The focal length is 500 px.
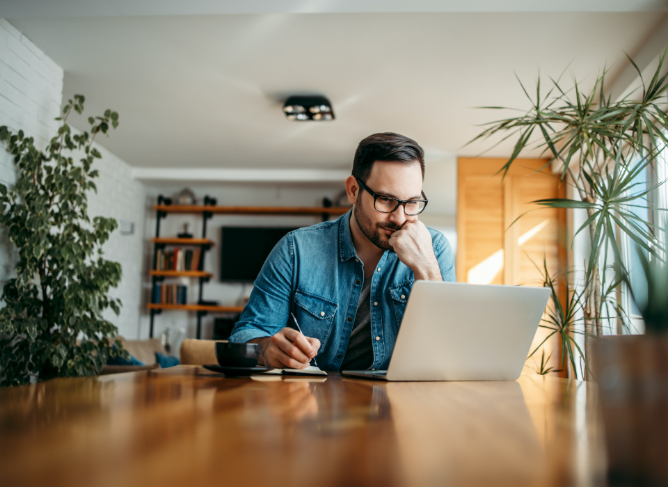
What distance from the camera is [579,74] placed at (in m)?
3.41

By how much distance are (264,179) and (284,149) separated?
89 centimetres

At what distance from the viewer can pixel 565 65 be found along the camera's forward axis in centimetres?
326

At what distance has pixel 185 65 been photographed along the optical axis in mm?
3398

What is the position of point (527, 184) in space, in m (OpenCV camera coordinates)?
(2.02, -0.62, 5.19)

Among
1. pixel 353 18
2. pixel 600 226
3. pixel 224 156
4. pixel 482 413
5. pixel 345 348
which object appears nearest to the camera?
pixel 482 413

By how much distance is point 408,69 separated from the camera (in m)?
3.41

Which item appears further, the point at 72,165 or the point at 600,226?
the point at 72,165

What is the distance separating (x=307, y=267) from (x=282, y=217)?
490 centimetres

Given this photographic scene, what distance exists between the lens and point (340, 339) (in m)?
1.45

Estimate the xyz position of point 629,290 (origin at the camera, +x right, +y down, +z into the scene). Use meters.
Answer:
(0.16, 0.03, 0.27)

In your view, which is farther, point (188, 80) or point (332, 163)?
point (332, 163)

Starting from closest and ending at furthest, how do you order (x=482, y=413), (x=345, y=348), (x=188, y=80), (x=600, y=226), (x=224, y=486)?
(x=224, y=486) → (x=482, y=413) → (x=345, y=348) → (x=600, y=226) → (x=188, y=80)

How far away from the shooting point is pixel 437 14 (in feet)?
9.03

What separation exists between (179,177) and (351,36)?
3569 mm

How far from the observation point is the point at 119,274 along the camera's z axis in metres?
3.15

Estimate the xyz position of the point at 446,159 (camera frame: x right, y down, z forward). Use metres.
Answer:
(1.19, -0.89, 5.26)

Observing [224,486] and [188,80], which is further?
[188,80]

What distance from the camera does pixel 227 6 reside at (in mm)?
2529

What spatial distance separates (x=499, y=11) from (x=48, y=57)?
2.86m

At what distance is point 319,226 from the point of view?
1.67 metres

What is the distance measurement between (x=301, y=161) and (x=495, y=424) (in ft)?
17.0

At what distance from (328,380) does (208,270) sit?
5.58 meters
